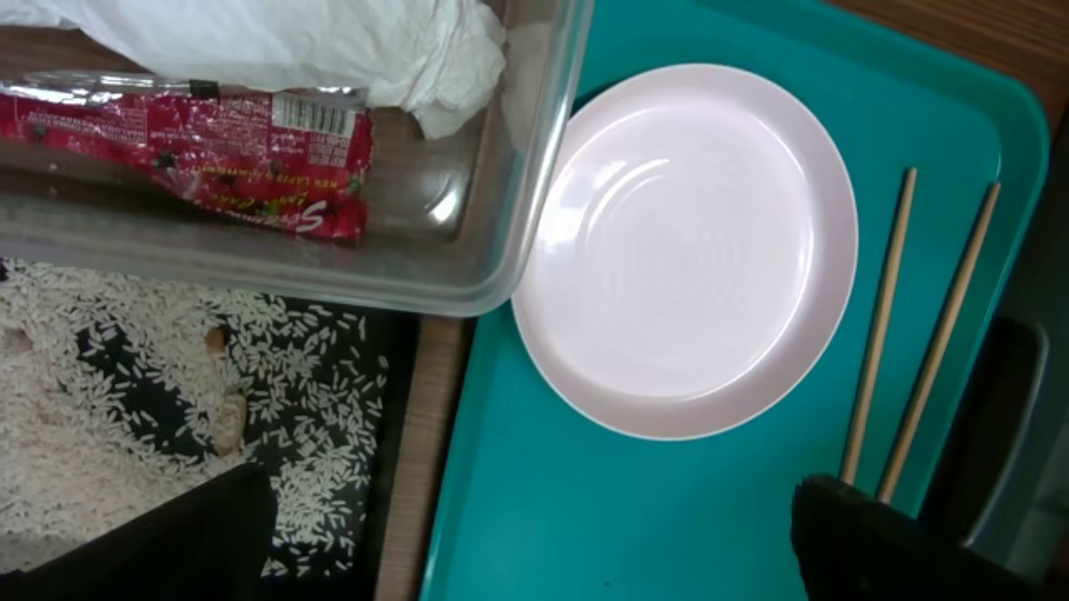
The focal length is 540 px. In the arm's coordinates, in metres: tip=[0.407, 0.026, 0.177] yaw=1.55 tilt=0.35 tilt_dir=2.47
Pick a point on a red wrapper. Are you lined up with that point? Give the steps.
Red wrapper: pixel (258, 156)
Where the gripper would land: (455, 307)
Gap right in the image ≈ -0.081 m
Gap up in the image ≈ 0.069 m
Image right, in the arm's axes = (cos(yaw), sin(yaw)) = (cos(1.55), sin(1.55)) = (0.021, 1.000)
Image up, in the arm's axes = (-sin(yaw), cos(yaw)) = (-1.000, 0.021)
Move = gap right × image right + gap up × image up = -0.081 × (0.021, 1.000) + 0.069 × (-1.000, 0.021) = (-0.071, -0.080) m
Target = tip + move = (0.407, 0.026) + (-0.071, -0.080) = (0.336, -0.054) m
Length of the move = √((-0.071)² + (-0.080)²) = 0.107 m
Lined up (within 0.02 m)? 0.107 ≥ 0.02, so no
